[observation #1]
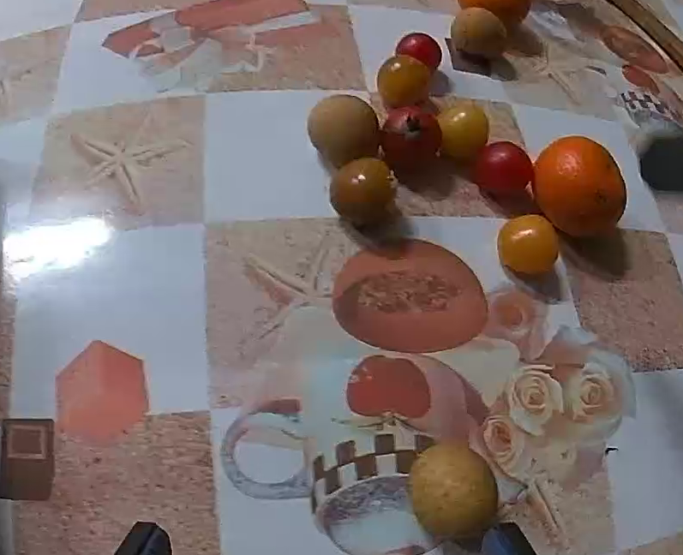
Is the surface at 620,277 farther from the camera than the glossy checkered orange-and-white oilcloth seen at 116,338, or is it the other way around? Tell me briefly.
The surface at 620,277, I'd say.
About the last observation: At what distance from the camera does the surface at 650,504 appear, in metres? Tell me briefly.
I'd say 0.157 meters.
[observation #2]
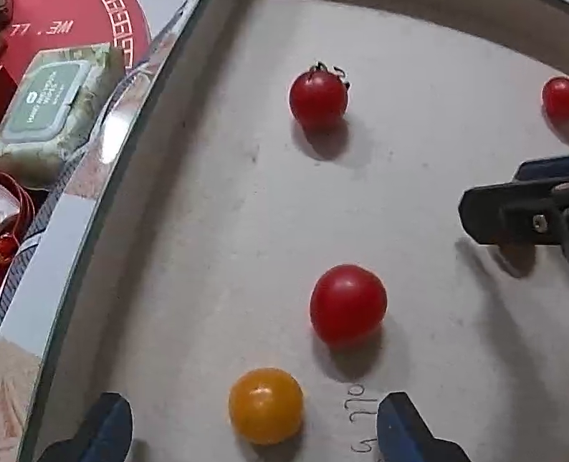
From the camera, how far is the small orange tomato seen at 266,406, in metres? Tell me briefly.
Depth: 0.111 meters.
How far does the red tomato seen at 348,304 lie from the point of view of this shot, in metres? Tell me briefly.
Somewhere near 0.121 meters.
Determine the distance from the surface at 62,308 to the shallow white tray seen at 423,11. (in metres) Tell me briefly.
It's about 0.217 meters.
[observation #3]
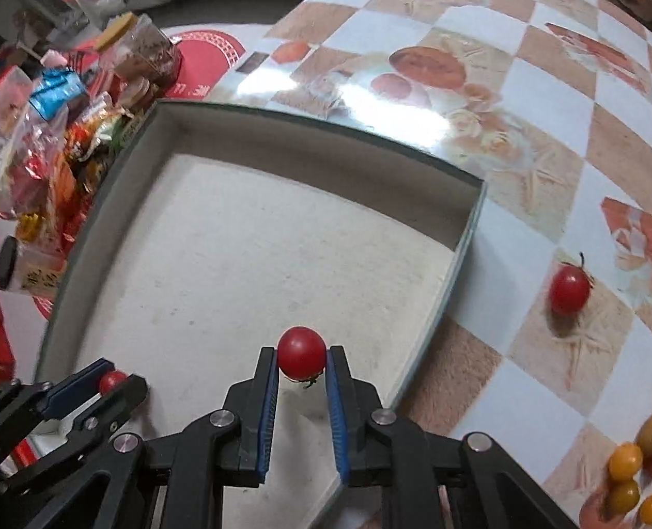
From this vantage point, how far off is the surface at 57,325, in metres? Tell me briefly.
I'd say 0.157 meters.
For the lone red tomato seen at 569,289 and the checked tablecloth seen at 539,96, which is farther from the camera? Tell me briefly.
The checked tablecloth is further.
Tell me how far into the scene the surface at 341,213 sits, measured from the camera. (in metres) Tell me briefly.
Roughly 0.161 meters from the viewpoint.
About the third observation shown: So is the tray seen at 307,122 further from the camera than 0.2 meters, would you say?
Nope
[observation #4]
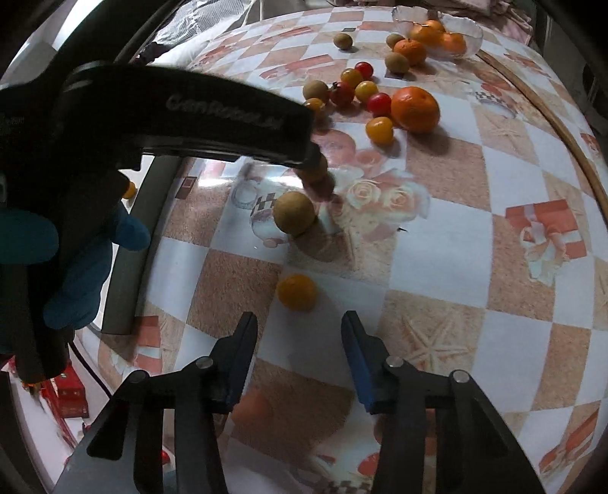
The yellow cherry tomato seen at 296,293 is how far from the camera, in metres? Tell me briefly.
The camera is 0.127 meters from the yellow cherry tomato seen at 296,293.
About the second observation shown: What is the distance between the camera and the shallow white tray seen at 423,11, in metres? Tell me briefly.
Depth: 0.207 meters.
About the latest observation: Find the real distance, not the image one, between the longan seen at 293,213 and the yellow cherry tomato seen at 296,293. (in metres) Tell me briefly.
Looks like 0.046 meters.
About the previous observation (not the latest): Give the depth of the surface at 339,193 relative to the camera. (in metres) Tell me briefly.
I'd estimate 0.164 meters.
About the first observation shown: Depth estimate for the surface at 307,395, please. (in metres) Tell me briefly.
Close to 0.157 meters.
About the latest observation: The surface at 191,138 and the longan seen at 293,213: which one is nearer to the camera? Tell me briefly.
The surface at 191,138 is nearer the lens.
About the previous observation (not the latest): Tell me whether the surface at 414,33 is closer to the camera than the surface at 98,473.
Nope
